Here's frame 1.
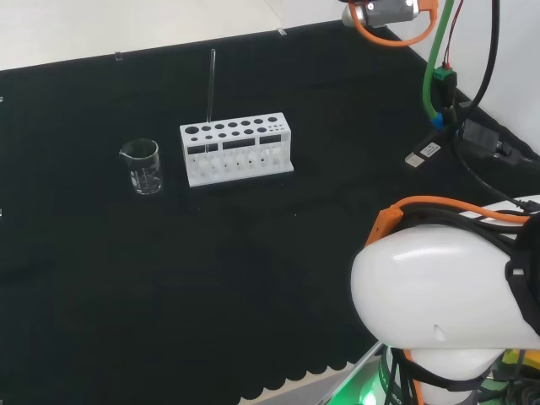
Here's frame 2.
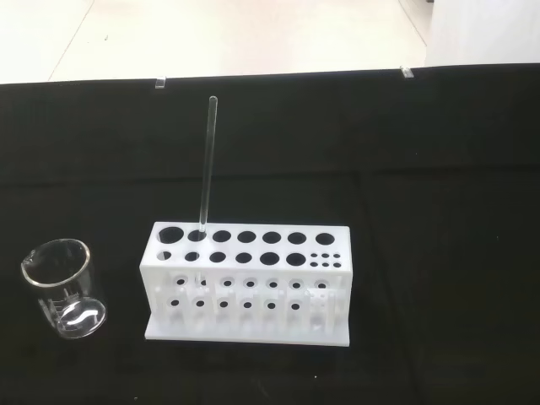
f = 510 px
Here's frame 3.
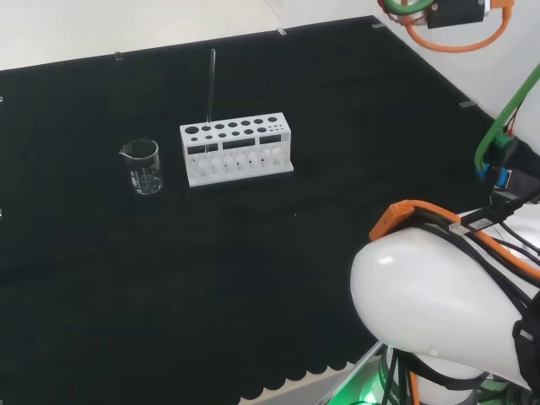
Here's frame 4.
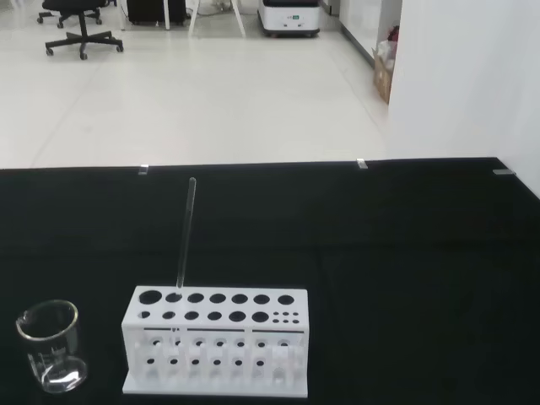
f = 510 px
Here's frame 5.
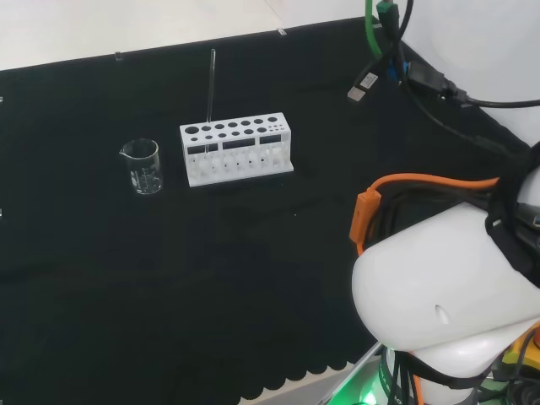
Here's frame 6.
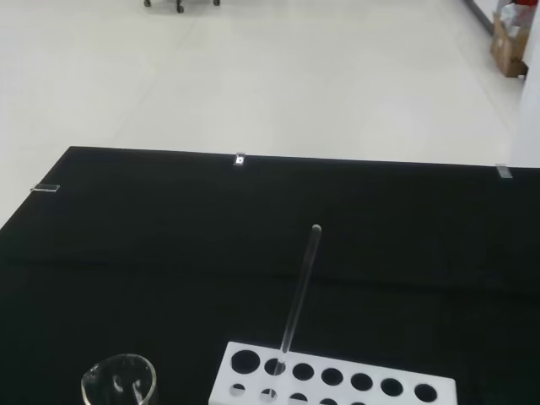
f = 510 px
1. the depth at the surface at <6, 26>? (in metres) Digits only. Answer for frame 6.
3.74
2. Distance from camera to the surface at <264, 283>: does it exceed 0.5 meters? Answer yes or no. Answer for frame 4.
yes
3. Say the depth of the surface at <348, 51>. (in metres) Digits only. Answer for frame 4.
4.50
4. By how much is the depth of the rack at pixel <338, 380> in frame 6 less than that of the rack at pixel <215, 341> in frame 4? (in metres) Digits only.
0.14
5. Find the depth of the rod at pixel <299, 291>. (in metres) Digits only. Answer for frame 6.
0.48
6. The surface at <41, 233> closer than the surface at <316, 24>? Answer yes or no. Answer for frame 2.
yes
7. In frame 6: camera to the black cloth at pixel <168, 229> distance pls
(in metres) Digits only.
0.83
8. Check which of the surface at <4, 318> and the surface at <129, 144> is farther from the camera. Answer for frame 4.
surface at <129, 144>
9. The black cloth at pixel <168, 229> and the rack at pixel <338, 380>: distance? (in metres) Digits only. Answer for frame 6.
0.42
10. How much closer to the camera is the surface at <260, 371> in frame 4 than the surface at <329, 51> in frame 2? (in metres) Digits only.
1.99
